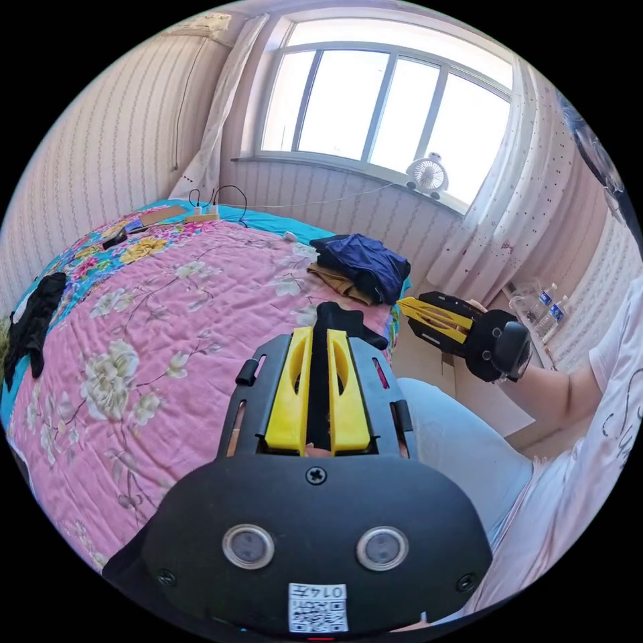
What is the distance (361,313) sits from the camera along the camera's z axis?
43.6cm

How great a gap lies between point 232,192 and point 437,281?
200.6 centimetres

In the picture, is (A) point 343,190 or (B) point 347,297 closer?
(B) point 347,297

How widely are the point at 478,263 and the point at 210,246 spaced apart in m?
1.505

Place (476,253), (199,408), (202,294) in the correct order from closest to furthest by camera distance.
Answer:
(199,408)
(202,294)
(476,253)

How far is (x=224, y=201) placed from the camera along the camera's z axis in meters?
1.523

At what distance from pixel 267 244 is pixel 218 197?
5.002 ft

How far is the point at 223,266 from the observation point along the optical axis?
52.1 cm

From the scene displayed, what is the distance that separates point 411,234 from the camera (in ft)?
3.868

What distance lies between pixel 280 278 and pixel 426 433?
519mm

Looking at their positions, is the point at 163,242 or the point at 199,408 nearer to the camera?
the point at 199,408

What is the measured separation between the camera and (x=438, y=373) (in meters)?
1.187

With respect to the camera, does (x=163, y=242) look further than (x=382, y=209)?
No

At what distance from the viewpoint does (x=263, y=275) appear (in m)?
0.525

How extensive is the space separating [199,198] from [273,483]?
2.067 metres

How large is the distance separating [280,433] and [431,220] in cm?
148.7

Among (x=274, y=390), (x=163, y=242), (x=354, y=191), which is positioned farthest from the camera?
(x=354, y=191)

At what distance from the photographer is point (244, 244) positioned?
25.19 inches

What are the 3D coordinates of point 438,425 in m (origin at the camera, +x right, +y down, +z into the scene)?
(0.210, 0.178, 0.281)

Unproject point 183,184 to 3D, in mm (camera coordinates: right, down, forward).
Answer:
(-1223, -1254, 1067)

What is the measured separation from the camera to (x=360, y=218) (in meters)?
1.254

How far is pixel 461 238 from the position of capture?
96.4cm

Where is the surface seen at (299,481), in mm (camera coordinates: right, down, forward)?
(-7, 45, 44)
